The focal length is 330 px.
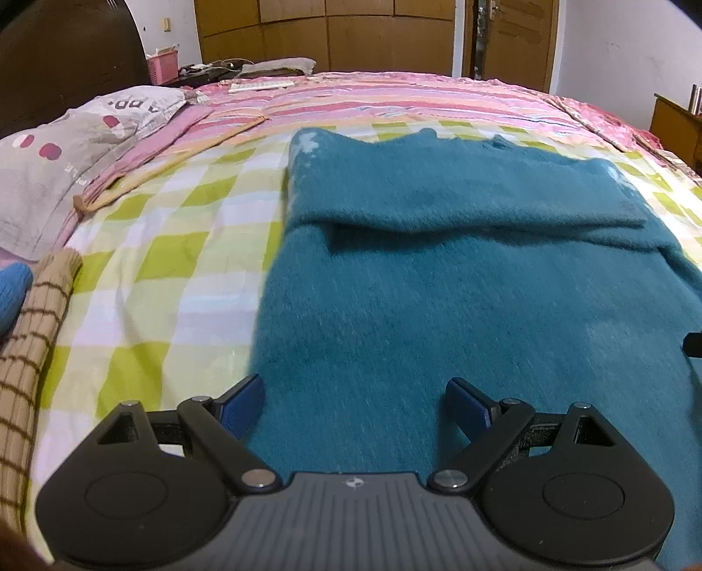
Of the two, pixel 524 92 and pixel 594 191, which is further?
pixel 524 92

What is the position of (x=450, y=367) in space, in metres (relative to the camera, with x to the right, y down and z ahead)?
(0.048, 0.031, 0.155)

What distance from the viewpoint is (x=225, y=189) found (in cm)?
30.5

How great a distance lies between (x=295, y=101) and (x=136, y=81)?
0.79 meters

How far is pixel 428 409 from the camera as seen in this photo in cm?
14.2

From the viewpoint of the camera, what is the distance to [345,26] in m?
1.48

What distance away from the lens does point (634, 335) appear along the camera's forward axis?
6.26 inches

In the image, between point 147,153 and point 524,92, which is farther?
point 524,92

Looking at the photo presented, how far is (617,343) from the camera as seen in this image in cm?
15.7

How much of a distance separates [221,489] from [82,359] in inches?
8.21

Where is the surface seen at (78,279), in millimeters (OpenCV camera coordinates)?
(-259, -24, 226)

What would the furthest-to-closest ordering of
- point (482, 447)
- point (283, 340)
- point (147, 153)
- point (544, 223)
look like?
point (147, 153)
point (544, 223)
point (283, 340)
point (482, 447)

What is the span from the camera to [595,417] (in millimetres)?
76

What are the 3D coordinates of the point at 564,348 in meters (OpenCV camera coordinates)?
(0.120, 0.025, 0.157)

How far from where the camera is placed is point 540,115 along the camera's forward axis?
0.60 metres

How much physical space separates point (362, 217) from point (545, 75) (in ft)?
10.53

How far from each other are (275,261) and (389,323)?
0.08m

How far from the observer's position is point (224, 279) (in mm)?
211

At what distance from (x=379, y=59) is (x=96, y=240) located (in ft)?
6.90

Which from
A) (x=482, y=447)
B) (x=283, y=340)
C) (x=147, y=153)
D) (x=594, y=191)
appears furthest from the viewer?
(x=147, y=153)

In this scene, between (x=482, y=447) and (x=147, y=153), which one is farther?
(x=147, y=153)

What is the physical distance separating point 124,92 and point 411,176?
71.9 centimetres

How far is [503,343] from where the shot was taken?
162 mm
